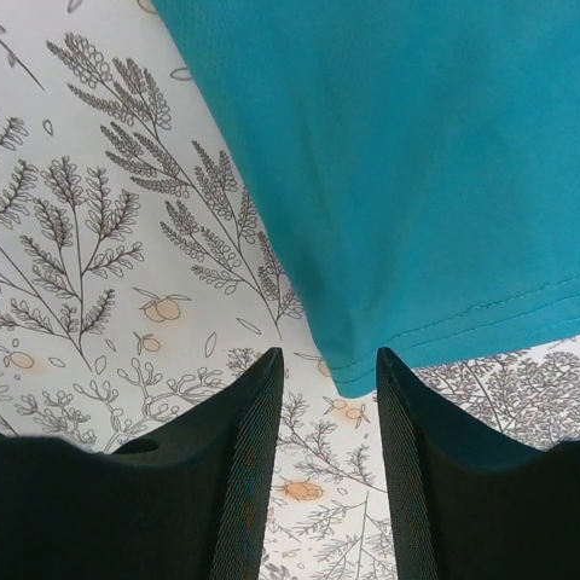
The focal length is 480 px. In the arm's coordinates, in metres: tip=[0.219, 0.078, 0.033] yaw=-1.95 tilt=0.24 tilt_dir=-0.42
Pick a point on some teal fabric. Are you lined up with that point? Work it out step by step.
Teal fabric: pixel (481, 178)
Spot straight below the gripper: (328, 313)
Offset right in the image ~ 0.045 m
Offset up in the image ~ 0.049 m
Image right, in the arm's axes = (cos(yaw), sin(yaw)) = (cos(-1.95), sin(-1.95)) = (-0.370, -0.929)
Image up, in the arm's axes = (-sin(yaw), cos(yaw)) = (0.929, -0.370)
Move = offset right * image right + offset up * image up = 0.045 * (-0.370, -0.929) + 0.049 * (0.929, -0.370) = (0.029, -0.060) m
Target = tip + move = (0.219, 0.078) + (0.029, -0.060) = (0.248, 0.018) m
Length of the move = sqrt(0.029**2 + (-0.060)**2) = 0.067 m
Lined up (within 0.02 m)? 0.067 >= 0.02, so no
